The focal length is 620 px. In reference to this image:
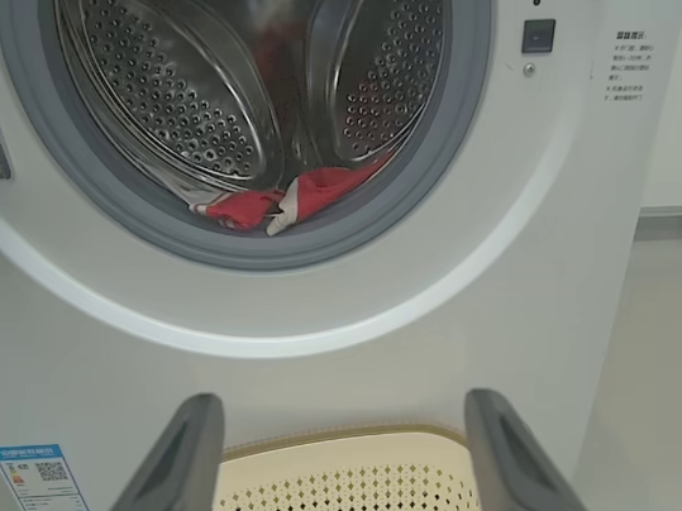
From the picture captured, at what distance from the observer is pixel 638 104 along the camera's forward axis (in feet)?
1.474

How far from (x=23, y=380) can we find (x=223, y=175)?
0.249 metres

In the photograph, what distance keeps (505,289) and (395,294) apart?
8.9 centimetres

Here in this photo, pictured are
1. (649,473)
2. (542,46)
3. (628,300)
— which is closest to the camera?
(542,46)

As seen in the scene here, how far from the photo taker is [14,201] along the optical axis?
1.537 feet

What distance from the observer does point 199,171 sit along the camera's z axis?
0.540 meters

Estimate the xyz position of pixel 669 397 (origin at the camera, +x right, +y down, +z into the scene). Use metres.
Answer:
(0.431, 0.186, 0.789)

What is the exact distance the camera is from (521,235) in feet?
1.590

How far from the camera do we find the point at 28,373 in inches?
20.37

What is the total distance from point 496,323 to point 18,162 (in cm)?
39.3

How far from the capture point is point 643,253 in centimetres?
114.2

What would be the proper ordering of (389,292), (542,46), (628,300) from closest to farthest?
(542,46), (389,292), (628,300)

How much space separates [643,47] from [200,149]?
351 mm

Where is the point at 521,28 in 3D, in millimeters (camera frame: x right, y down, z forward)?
(122, -152, 440)

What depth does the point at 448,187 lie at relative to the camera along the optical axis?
484mm

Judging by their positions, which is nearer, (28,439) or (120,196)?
(120,196)

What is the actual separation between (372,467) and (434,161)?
0.286m

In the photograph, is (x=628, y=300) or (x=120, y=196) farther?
(x=628, y=300)

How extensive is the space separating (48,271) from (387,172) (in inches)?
10.98

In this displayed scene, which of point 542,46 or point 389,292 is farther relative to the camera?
point 389,292

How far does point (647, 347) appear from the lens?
0.889 meters

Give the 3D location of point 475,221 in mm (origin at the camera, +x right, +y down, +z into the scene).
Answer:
(105, -25, 493)

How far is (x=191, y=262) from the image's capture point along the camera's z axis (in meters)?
0.500
